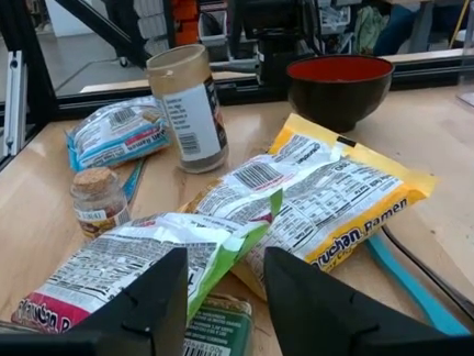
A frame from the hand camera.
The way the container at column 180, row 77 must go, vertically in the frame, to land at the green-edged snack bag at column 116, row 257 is down.
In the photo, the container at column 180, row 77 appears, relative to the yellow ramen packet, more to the left.
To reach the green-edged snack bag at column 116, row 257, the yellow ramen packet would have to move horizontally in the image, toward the left.
